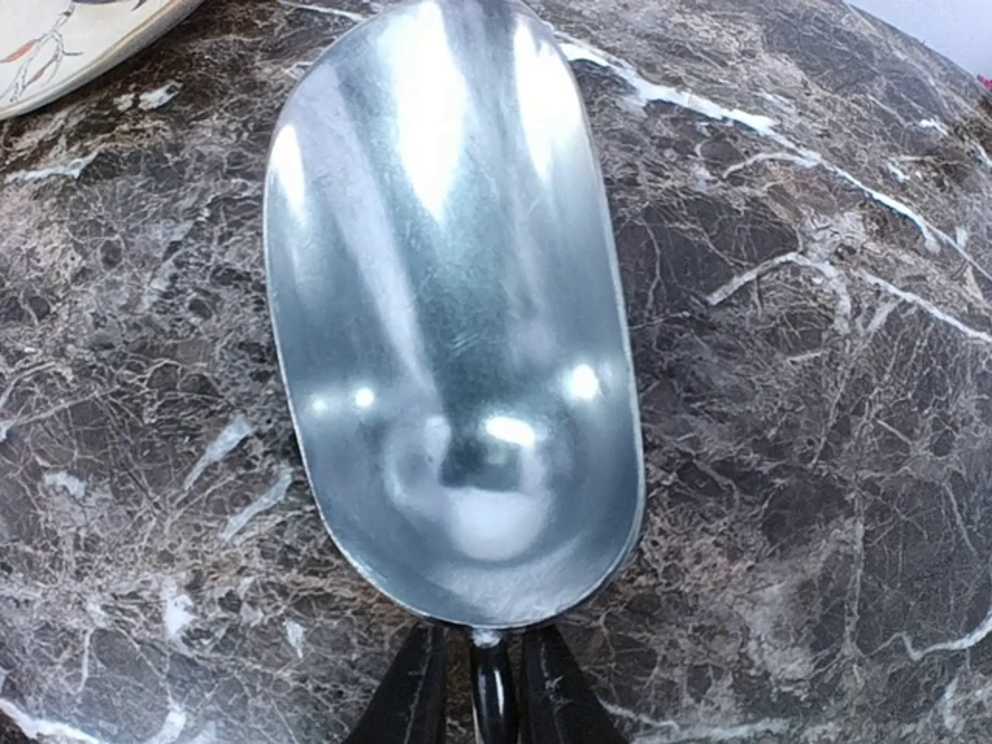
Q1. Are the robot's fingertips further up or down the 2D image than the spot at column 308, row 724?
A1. Up

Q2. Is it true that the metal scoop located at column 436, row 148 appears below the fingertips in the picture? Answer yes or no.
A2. No

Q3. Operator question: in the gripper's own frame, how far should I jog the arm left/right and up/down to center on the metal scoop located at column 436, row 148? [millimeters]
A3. left by 9, up by 85

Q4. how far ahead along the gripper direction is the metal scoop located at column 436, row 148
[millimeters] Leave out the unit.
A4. 35

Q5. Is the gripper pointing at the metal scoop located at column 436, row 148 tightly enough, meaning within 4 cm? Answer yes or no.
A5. No

